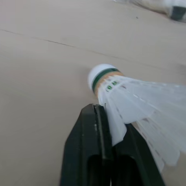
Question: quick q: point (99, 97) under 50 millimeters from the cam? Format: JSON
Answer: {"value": false}

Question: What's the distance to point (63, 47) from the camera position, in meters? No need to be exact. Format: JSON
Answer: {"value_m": 0.17}

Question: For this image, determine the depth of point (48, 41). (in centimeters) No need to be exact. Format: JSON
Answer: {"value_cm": 17}

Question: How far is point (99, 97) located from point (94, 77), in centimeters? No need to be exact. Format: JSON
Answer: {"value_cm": 2}

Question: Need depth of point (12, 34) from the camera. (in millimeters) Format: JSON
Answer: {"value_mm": 171}

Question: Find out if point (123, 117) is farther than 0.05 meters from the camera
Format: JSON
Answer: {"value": true}

